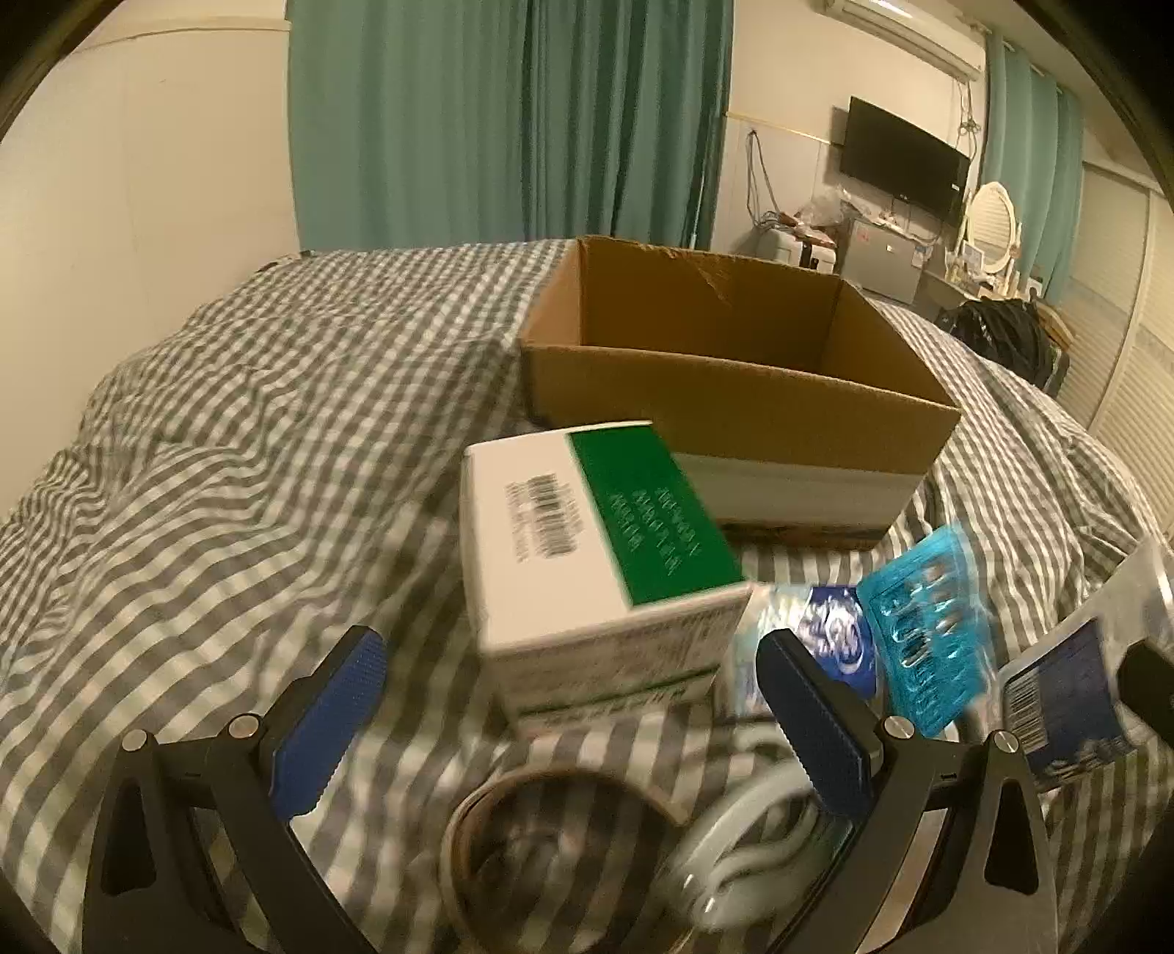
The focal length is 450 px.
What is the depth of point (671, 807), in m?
0.11
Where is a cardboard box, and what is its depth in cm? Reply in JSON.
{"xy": [605, 591], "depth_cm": 11.9}
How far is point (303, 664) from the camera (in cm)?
15.0
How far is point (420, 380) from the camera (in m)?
0.32
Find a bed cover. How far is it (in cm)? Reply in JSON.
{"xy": [254, 485], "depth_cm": 25.9}
